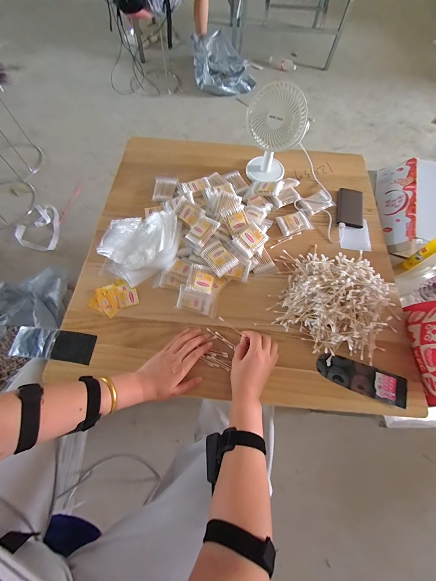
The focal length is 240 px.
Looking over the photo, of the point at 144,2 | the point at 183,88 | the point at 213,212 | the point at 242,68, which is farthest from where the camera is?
the point at 183,88

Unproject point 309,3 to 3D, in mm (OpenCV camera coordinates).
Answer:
(689, -2159, 1822)

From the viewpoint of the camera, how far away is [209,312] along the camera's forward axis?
54.5cm

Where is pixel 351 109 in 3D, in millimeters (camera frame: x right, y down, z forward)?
(909, -1235, 1652)

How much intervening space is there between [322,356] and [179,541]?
15.43 inches

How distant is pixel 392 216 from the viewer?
0.697 metres

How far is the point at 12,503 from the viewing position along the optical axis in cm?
37.6

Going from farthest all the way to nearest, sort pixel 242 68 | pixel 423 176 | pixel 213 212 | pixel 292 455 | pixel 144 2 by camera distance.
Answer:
pixel 242 68
pixel 144 2
pixel 292 455
pixel 423 176
pixel 213 212

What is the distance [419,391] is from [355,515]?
575mm

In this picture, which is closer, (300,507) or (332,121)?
(300,507)

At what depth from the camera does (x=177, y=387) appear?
0.458m

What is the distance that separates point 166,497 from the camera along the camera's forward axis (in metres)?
0.418

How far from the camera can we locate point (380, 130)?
5.271 feet

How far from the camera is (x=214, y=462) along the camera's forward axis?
1.275 ft

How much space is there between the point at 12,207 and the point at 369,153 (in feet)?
7.286

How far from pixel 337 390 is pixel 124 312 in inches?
18.93

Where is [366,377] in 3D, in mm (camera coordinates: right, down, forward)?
(303, 177, 493)

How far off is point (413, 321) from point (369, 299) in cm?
15.1

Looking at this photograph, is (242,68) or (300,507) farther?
(242,68)

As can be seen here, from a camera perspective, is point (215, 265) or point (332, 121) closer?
point (215, 265)

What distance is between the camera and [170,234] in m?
0.583

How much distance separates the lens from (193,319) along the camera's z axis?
1.788 ft

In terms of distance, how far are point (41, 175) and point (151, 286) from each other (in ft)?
4.947
